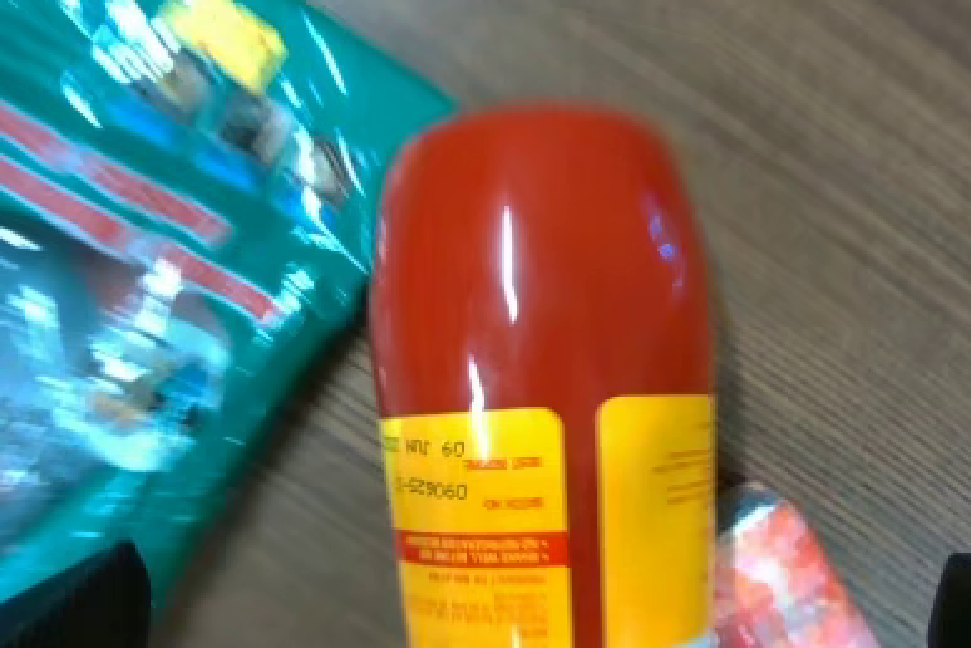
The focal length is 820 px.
Input: From the wrist cam's point of view, where is the package near [76, 134] relative to the gripper's aim, horizontally and vertically? (Unit: centimeters)
Output: 9.3 left, then 3.3 up
Input: Could you work out how far sideways the hand must move to line up with the printed label near [472, 460]? (Unit: centimeters)
Output: 1.0 left
Input: Ignoring left-right and up-down, how far ahead of the fingers along the tool axis is the package near [76, 134]? (Unit: centimeters)
Output: 8.8
Input: What is the depth gap between the gripper fingertips and the printed label near [472, 460], along the approach direction only? (Unit: centimeters)
Output: 3.0
